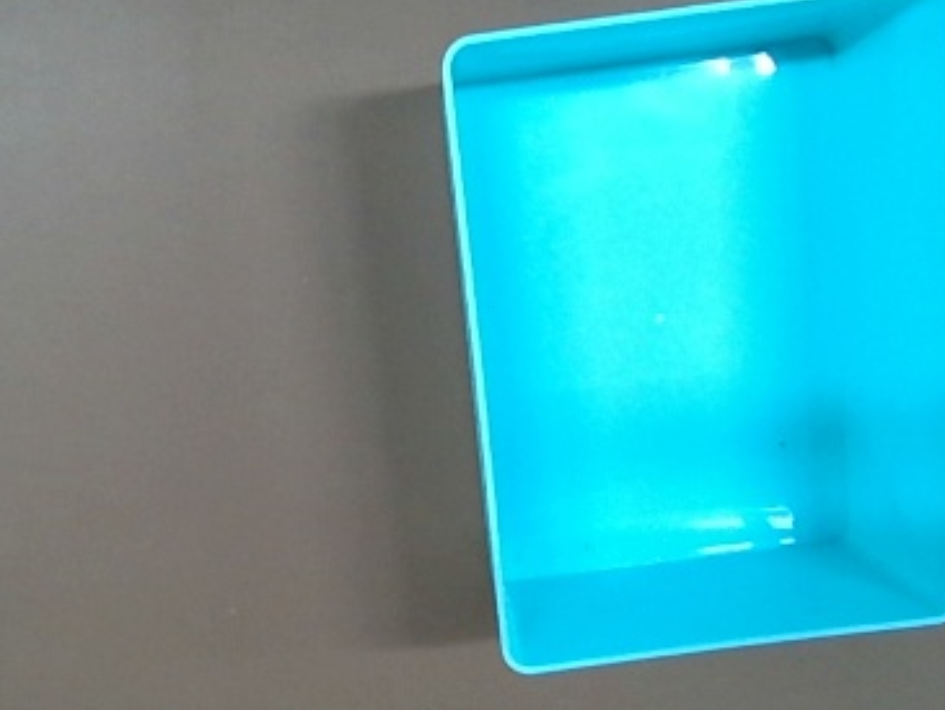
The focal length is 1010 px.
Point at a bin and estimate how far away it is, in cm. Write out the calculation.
Location: (902, 283)
Opposite edges: (696, 6), (763, 643)
Span in the image = √((763 - 696)² + (643 - 6)²) = 641 px
Real span ≈ 32.6 cm
Distance = focal length · real span / span in the image = 1010 · 32.6 / 641 = 51.4 cm
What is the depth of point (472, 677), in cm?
63.7
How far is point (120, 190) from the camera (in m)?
0.580
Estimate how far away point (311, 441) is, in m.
0.608
